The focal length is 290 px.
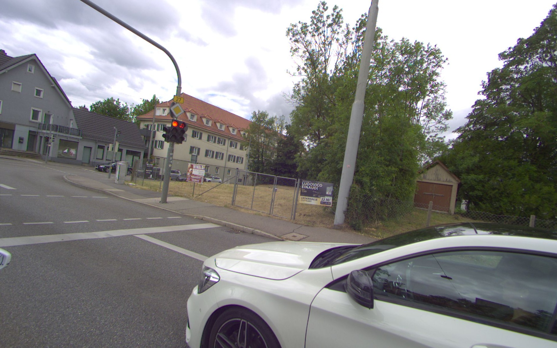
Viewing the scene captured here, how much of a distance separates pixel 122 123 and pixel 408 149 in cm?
4364

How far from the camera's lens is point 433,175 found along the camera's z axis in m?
21.8

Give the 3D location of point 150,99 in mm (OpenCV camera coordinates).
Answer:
(-26544, -16176, 58718)

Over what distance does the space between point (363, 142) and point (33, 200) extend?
37.3ft

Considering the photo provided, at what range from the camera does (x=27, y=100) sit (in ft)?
114

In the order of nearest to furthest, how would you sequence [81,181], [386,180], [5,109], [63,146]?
[386,180] < [81,181] < [5,109] < [63,146]

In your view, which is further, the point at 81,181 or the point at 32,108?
the point at 32,108

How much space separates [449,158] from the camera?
22.1 m

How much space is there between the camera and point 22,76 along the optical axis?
34077 millimetres

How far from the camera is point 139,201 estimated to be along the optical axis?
11.3m

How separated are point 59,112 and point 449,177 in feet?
149

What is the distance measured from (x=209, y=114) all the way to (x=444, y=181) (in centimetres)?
4717

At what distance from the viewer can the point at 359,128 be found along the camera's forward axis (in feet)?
31.2

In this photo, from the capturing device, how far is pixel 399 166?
11.9 m

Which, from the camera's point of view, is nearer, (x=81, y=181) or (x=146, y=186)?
(x=81, y=181)

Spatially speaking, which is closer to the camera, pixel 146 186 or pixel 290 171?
pixel 146 186

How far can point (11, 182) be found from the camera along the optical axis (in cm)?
1202

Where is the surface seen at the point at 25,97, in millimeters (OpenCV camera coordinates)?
(-30696, -9837, 34553)

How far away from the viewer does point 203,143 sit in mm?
54322

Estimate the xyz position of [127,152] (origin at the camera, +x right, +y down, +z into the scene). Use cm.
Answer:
(-2418, -455, 4557)

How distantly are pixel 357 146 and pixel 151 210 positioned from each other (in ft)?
24.0

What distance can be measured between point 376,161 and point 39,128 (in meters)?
42.7

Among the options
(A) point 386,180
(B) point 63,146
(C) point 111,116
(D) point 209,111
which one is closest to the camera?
(A) point 386,180
